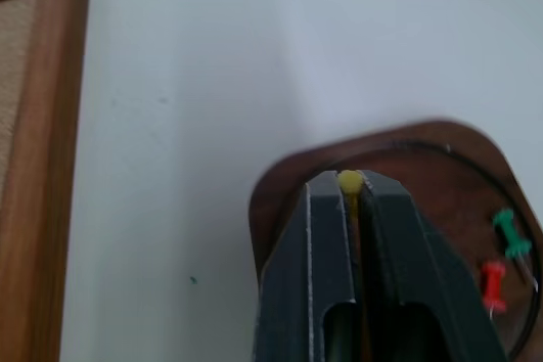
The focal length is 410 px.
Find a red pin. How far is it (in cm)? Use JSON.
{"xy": [492, 285], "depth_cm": 13.0}
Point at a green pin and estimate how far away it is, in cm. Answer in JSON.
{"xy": [508, 230], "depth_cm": 13.8}
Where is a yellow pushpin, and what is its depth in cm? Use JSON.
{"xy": [349, 180], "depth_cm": 9.1}
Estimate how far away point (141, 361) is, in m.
0.14
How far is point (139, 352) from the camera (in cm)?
13.8
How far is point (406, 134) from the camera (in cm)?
16.5
